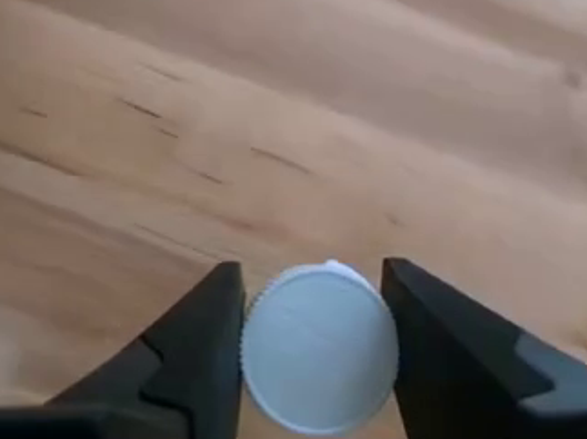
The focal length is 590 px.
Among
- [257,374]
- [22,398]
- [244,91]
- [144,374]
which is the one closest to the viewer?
[144,374]

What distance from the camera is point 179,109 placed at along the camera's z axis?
0.17m

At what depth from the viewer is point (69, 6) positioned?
170 mm

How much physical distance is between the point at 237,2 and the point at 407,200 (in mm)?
80

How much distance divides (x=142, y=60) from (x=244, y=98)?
3.2 centimetres

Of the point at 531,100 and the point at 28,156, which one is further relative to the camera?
the point at 531,100

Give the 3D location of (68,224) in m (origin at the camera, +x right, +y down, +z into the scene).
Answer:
(-0.063, 0.001, 0.161)

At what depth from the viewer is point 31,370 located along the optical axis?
0.506 feet

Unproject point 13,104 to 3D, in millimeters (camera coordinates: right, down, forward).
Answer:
(-81, -33, 163)

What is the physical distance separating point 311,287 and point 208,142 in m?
0.09

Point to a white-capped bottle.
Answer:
[318,351]

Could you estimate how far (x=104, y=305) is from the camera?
15.9 cm

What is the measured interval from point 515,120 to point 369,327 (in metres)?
0.12

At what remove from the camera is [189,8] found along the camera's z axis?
0.17m

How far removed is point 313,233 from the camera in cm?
17.1

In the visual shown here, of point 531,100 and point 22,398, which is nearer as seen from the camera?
point 22,398

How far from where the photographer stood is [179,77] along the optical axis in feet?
0.56

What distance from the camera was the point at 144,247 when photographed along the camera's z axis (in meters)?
0.16
